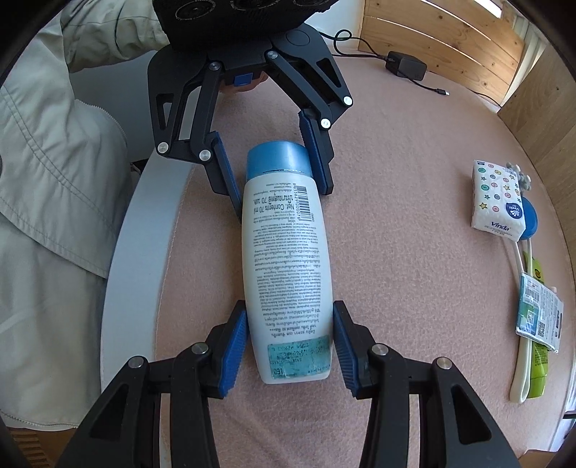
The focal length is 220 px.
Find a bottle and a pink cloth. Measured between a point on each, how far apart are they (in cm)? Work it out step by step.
Bottle: pixel (284, 246), depth ≈ 10.6 cm
Pink cloth: pixel (431, 283), depth ≈ 13.2 cm
Gap across the image ≈ 10.5 cm
Depth gap = 13.2 - 10.6 = 2.6 cm
Distance = √(gap across the image² + depth gap²) = √(10.5² + 2.6²) = 10.8 cm
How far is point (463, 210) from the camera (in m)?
0.157
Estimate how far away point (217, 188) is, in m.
0.133
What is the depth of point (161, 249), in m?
0.145
